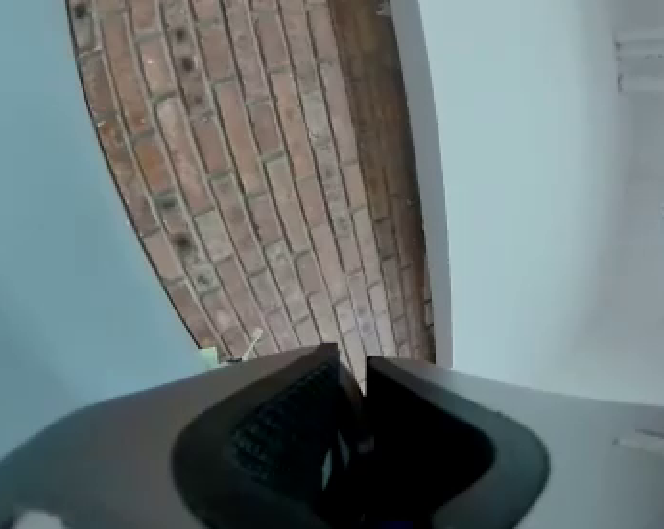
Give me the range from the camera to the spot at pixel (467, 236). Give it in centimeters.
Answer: Approximately 73.9 cm.
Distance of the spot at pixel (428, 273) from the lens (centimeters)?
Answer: Estimated at 93.4 cm.
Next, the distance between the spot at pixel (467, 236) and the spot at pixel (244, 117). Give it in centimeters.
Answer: Just about 63.0 cm.
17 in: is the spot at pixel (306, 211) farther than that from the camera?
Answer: Yep.
